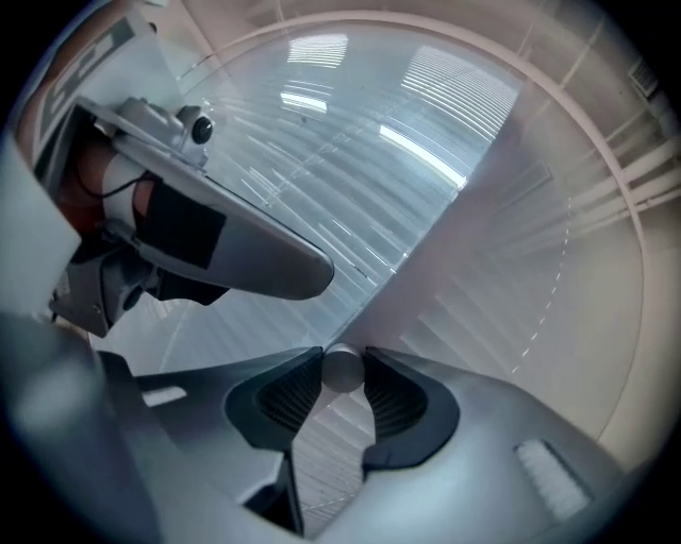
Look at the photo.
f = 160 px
please estimate depth for the surface at (468, 335)
I need it in inches. 4.9 inches from the camera.
From this vantage point, how far off is the surface at (470, 327), in inches? Roughly 4.9 inches.
Between the surface at (286, 123) and the surface at (468, 335), how far is it, in inches? It comes to 14.9 inches.
Find the distance between the surface at (355, 148) and the camera. I need it in inches. Roughly 6.9 inches from the viewpoint.
What's the range from the camera to the surface at (213, 358), in inches? 6.0 inches or so.
Find the distance between the surface at (416, 364) and the camera. I need it in inches. 2.6 inches, roughly.
Check whether the distance from the camera to the surface at (286, 123) is below 6 inches. no
